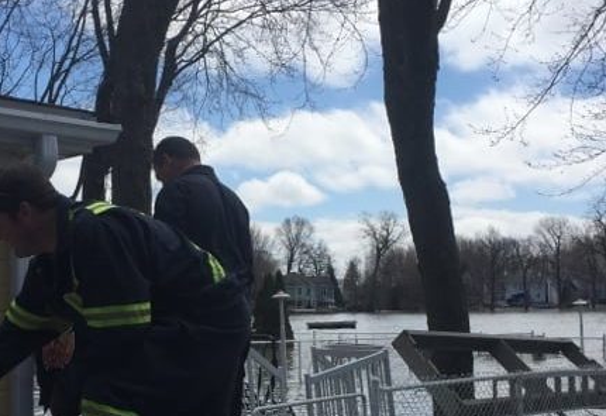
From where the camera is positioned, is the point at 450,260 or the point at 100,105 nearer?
the point at 450,260

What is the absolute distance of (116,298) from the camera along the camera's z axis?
2.80m

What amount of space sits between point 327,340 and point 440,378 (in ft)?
46.3

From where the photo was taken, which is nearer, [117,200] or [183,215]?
[183,215]

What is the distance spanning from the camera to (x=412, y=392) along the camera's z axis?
346 inches

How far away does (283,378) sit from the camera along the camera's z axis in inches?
482

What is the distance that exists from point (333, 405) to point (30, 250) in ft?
17.6

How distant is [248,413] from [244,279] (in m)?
4.51

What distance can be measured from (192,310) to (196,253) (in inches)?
7.6

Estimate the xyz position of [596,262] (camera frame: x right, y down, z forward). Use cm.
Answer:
(2282, 438, 7999)

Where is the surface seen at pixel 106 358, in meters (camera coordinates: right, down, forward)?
(-0.58, 0.44, 2.85)

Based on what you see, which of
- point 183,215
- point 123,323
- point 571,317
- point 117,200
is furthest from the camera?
point 571,317

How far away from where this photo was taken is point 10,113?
5.04 m

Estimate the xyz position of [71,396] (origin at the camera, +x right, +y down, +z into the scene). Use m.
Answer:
(-0.73, 0.59, 3.03)

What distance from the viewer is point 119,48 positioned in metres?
12.5

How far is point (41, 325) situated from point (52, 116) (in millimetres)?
2251

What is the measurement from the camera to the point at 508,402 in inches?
338

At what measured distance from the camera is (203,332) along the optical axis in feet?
9.87

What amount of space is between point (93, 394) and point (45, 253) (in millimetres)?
496

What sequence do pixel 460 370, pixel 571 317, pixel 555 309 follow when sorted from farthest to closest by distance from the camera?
pixel 555 309 > pixel 571 317 > pixel 460 370

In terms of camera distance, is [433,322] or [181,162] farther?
[433,322]

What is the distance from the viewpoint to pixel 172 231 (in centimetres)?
308

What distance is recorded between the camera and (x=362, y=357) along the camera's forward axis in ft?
27.8
